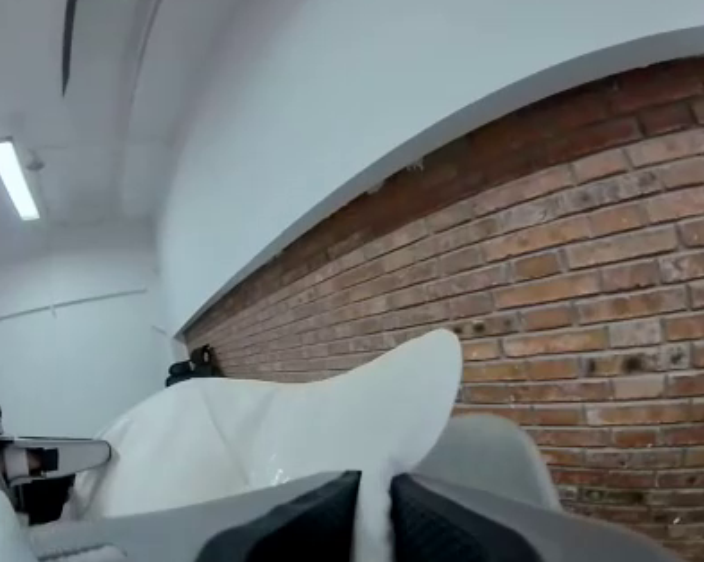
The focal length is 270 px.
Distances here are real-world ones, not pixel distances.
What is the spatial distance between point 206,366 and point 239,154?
1770 mm

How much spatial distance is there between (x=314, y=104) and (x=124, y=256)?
141.12 inches

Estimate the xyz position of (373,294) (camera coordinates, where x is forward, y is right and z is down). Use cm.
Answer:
(87.6, 6.9, 4.2)

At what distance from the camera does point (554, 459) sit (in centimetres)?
46.7

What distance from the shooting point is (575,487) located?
41.4cm

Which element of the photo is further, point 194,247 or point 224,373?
point 224,373

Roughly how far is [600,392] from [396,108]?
79.0cm

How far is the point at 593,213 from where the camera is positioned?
444 mm

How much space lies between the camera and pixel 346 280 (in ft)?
3.143

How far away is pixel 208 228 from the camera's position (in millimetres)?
1572

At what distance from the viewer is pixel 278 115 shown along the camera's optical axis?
0.966 m

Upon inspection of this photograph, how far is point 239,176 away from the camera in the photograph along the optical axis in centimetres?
122.5

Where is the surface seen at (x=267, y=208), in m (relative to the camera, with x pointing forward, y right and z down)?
(1.042, -0.321, -0.284)

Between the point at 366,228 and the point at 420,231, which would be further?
the point at 366,228

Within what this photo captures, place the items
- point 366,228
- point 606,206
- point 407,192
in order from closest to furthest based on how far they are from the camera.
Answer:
point 606,206
point 407,192
point 366,228

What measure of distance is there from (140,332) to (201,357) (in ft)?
4.938

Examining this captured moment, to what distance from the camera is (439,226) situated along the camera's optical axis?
0.701 meters
